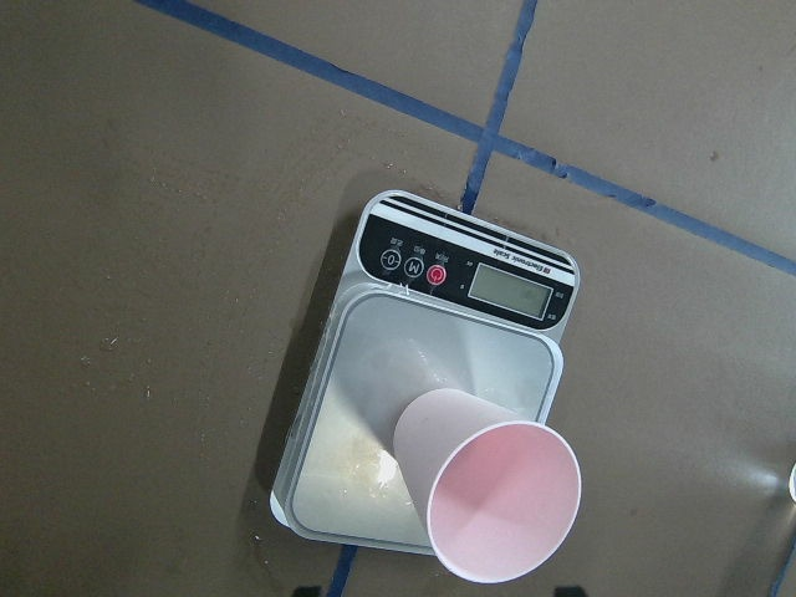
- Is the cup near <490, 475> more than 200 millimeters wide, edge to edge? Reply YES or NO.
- NO
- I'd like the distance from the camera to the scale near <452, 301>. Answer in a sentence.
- From where the picture was taken, the scale near <452, 301> is about 0.347 meters away.
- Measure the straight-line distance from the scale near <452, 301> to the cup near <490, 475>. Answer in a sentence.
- The 3D distance between the scale near <452, 301> and the cup near <490, 475> comes to 0.102 meters.
